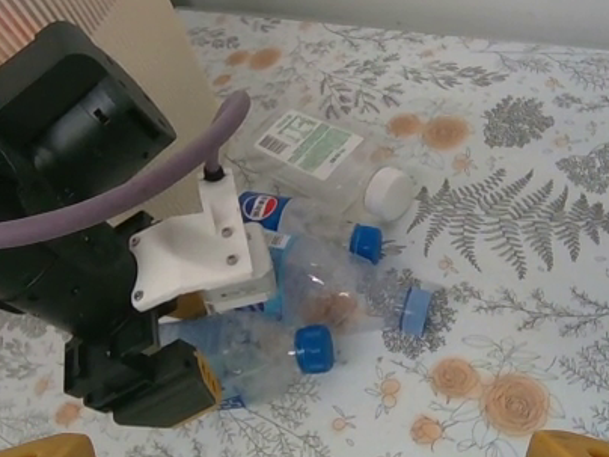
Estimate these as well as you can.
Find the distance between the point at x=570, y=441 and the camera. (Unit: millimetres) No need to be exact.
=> 85
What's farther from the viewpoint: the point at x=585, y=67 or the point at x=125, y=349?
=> point at x=585, y=67
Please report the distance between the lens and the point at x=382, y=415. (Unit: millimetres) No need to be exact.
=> 386
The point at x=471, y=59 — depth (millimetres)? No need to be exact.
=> 573
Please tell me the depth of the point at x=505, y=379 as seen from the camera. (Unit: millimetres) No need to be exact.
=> 374
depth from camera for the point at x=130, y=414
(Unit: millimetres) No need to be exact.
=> 337
